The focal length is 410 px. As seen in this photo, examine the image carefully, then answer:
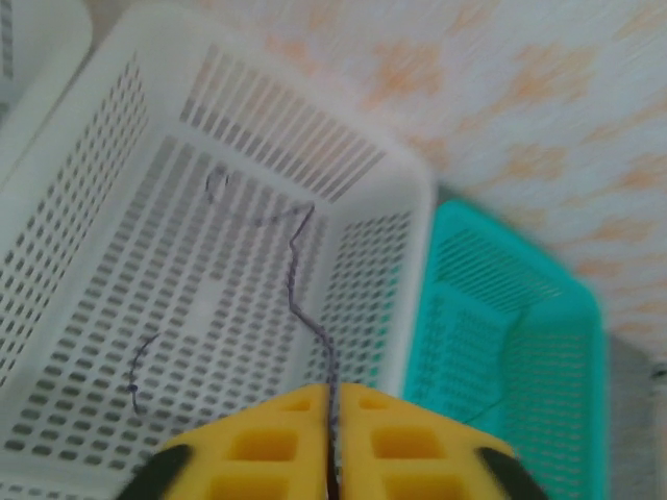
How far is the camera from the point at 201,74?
313 mm

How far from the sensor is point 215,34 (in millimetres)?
287

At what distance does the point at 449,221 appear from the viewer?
37.8 cm

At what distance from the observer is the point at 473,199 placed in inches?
16.46

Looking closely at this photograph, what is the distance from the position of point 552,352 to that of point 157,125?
473mm

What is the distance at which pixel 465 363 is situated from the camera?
474 mm

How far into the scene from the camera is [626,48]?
0.798 feet

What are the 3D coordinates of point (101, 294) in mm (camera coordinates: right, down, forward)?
(-167, 32, 300)

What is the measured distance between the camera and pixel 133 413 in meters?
0.29

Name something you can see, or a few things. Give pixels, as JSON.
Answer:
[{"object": "dark purple-grey cable", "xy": [291, 281]}]

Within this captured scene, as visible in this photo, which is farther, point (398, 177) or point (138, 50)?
point (398, 177)

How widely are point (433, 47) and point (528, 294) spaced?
1.043 feet

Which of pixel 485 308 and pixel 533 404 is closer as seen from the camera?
pixel 533 404

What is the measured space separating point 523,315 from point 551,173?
0.21m

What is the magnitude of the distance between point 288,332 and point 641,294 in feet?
1.52

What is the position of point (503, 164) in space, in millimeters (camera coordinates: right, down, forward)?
(155, -77, 361)

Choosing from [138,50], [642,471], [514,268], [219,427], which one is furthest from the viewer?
[642,471]

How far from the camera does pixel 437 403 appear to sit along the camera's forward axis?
0.44m
